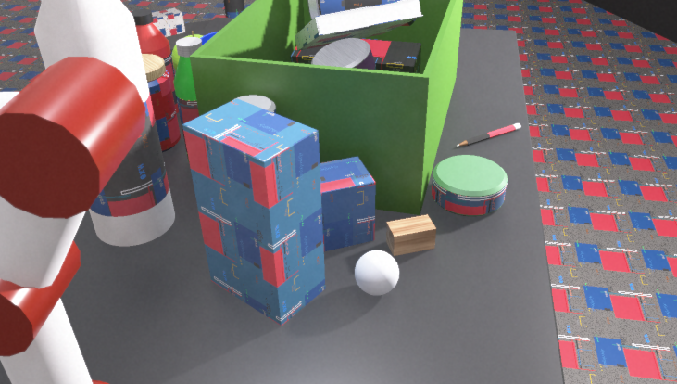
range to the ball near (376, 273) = 57.5 cm
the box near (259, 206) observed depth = 50.2 cm
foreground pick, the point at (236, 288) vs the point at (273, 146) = the point at (273, 146)
